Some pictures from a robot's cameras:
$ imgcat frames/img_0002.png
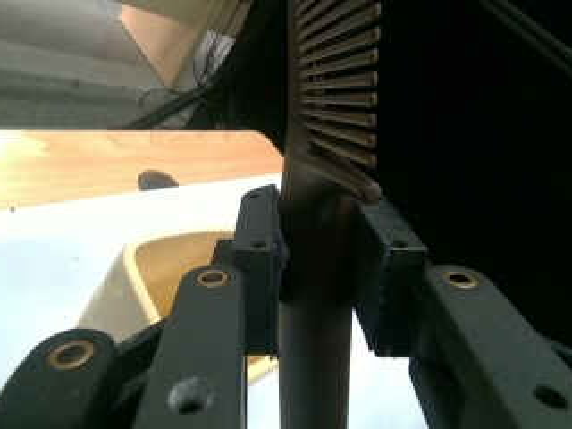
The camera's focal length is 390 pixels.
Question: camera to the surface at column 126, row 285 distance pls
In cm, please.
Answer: 16.9

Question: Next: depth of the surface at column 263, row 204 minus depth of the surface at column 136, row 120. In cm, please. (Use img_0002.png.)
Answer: -143.8

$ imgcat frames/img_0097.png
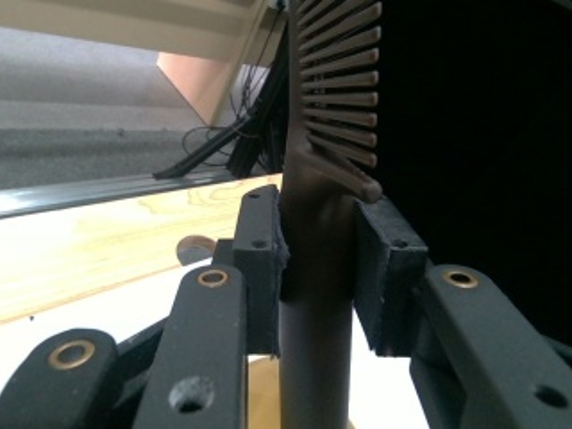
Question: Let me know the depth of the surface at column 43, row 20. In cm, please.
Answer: 119.3

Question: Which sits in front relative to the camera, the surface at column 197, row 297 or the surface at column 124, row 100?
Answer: surface at column 197, row 297

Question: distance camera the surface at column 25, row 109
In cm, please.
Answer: 139.4

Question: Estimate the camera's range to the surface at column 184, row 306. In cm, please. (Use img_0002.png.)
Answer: 6.6

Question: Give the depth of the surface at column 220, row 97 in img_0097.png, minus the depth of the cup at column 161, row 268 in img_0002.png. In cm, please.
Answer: 164.8

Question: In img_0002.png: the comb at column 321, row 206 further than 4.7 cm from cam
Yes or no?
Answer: Yes.

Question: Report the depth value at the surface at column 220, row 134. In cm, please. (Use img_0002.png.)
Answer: 55.3

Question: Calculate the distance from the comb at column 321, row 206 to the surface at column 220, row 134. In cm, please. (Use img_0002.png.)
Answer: 48.6

